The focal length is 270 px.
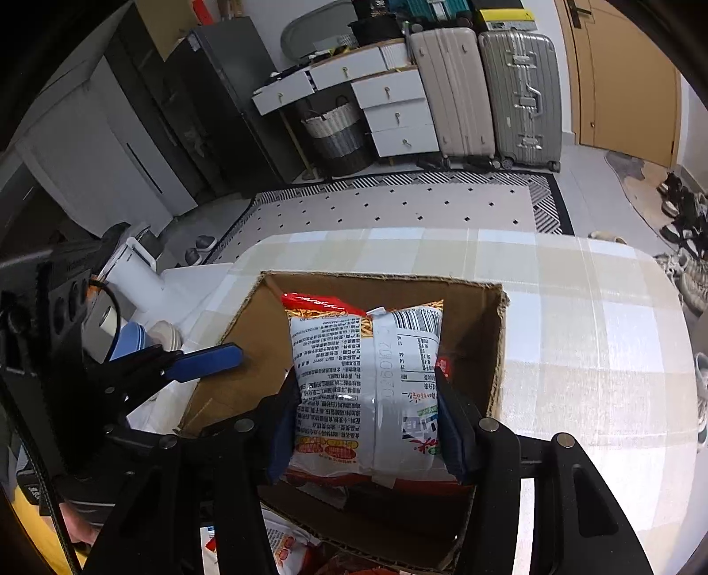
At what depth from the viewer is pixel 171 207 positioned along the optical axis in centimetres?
259.7

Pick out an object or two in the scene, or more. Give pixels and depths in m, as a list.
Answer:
- box [380,279]: 0.191 m

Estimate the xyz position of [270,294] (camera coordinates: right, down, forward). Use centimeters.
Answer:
(-9.0, -1.1, 24.5)

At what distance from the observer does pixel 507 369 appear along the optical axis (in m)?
0.225

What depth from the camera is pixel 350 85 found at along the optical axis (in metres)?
1.177

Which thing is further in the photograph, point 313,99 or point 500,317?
point 313,99

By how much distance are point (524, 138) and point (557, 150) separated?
20.4cm

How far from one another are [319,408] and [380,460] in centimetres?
2.9

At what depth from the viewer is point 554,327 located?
229 mm

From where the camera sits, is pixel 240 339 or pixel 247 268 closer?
pixel 240 339

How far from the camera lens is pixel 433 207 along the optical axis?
124.9 centimetres

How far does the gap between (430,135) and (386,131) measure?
0.847ft

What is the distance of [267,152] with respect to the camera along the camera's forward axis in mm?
1656

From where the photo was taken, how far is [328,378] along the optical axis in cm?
9.6

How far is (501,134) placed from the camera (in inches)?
43.21

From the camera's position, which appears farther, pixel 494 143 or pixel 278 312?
pixel 494 143

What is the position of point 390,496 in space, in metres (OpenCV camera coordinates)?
(0.020, 0.155, 0.181)

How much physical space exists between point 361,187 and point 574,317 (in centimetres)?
152.7
